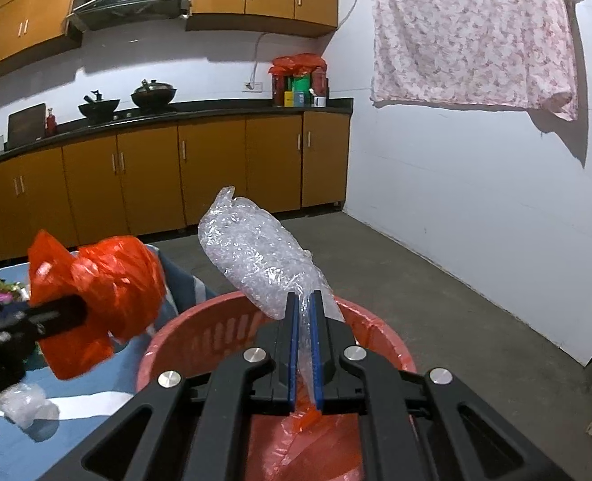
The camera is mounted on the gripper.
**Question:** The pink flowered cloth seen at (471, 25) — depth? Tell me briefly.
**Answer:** 75 cm, roughly.

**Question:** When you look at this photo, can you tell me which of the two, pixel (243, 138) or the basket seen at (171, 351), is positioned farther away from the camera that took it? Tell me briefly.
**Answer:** Pixel (243, 138) is deeper.

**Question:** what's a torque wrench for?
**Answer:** It tightens a bolt or nut to a specific torque.

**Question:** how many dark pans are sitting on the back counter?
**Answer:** There are two dark pans on the counter.

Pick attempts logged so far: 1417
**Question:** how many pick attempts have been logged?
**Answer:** 1417 pick attempts have been logged so far.

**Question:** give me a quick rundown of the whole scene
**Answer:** A gripper is over a plastic basket with clear bubble wrap sticking up between its jaws, and a crumpled plastic bag is off to the left by a striped cloth. Behind it is a kitchen with a dark countertop, cabinets and some cookware. A flowered cloth hangs on the white wall to the right.

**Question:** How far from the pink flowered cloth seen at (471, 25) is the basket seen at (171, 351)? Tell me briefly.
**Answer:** About 150 cm apart.

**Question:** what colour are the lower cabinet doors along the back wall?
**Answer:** The lower cabinet doors are brown.

